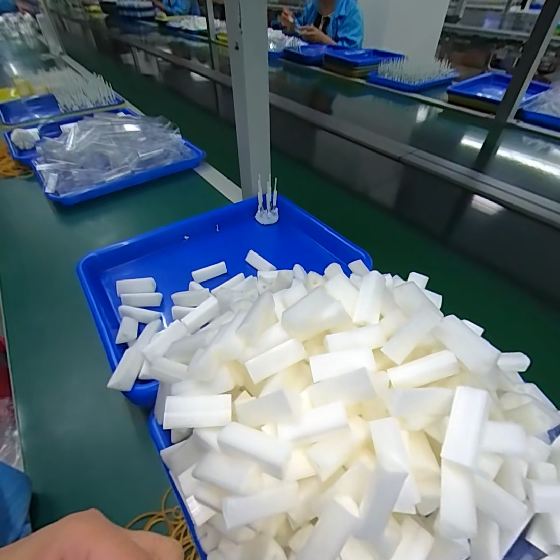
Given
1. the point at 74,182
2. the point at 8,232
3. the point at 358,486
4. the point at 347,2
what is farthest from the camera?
the point at 347,2

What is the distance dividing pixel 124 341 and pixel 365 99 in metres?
1.592

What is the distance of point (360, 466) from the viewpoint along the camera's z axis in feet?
0.638

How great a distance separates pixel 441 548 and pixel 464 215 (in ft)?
4.539

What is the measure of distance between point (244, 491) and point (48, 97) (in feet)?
4.590

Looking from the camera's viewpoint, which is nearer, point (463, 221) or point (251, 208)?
point (251, 208)

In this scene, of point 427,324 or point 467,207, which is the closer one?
point 427,324

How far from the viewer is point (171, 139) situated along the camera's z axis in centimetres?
75.0

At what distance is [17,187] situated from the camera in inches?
29.30

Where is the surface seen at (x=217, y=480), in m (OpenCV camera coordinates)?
(-0.038, 0.121, 0.194)

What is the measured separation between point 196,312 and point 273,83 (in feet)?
7.100

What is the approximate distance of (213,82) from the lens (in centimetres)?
168.1

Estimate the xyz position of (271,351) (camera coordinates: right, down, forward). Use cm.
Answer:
(-0.6, 5.3, 24.0)

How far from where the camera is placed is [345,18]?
2.049 meters

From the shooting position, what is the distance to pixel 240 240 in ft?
1.777

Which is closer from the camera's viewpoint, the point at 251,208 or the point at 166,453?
the point at 166,453

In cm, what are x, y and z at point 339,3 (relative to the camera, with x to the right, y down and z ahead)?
(36.9, -170.5, 197.5)

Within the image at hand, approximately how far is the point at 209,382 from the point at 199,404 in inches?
0.66

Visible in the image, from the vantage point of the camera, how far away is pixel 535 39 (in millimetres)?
886

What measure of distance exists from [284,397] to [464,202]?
4.514 ft

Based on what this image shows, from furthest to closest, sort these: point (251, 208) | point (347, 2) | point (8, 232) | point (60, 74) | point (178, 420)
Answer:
1. point (347, 2)
2. point (60, 74)
3. point (8, 232)
4. point (251, 208)
5. point (178, 420)

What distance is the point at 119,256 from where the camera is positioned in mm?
458

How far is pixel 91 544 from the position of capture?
6.18 inches
